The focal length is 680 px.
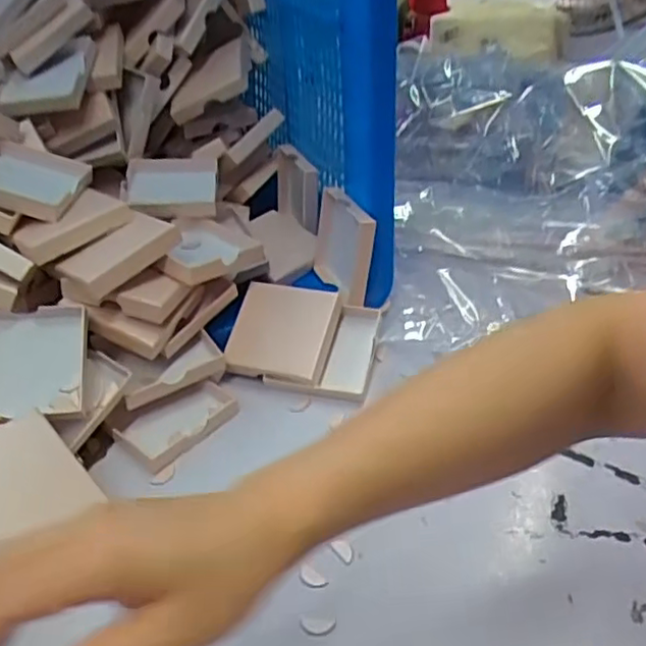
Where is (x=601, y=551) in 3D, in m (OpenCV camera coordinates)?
(0.168, 0.138, 0.409)

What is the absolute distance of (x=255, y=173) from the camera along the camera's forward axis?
2.238ft

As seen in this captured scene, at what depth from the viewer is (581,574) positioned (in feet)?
1.30

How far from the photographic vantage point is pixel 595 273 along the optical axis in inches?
25.18

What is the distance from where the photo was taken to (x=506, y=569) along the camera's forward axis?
0.40 m

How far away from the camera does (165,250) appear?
500mm

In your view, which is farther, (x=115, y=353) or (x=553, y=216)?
(x=553, y=216)

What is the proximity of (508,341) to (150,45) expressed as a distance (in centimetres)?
46.8

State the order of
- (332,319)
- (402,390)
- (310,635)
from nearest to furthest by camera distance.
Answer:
(402,390) < (310,635) < (332,319)

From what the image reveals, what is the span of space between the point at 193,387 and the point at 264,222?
0.685ft

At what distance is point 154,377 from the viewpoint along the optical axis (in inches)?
20.13

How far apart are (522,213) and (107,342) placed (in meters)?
0.41

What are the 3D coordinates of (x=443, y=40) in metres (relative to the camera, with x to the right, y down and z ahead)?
(0.144, -0.336, 0.805)

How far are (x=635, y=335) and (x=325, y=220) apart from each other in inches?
14.25

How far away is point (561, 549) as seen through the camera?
0.41 metres

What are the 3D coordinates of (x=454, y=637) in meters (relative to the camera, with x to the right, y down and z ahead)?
(0.072, 0.171, 0.370)

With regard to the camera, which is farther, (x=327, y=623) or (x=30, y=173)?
(x=30, y=173)

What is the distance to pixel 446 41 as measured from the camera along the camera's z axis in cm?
79.8

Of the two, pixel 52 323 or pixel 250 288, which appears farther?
pixel 250 288

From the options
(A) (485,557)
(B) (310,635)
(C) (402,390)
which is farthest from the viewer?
(A) (485,557)

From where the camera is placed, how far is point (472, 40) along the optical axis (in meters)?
0.76

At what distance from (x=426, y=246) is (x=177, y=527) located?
0.44 metres

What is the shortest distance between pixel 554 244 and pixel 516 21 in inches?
10.48
